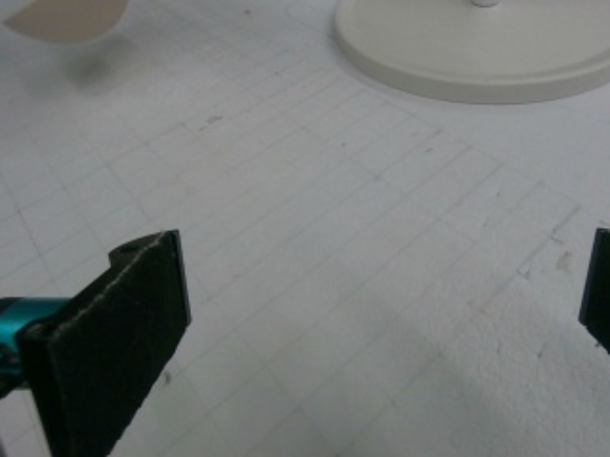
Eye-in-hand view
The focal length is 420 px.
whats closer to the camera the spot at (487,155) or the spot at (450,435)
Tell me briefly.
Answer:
Looks like the spot at (450,435).
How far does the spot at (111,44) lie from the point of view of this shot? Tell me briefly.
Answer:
The depth is 34.1 cm.
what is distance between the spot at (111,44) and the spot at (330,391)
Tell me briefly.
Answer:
That's roughly 32.9 cm.
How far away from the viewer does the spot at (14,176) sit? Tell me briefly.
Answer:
Approximately 24.7 cm.
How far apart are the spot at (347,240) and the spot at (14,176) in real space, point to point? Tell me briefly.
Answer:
Approximately 19.8 cm.
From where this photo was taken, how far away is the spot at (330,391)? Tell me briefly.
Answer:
Around 13.8 cm.
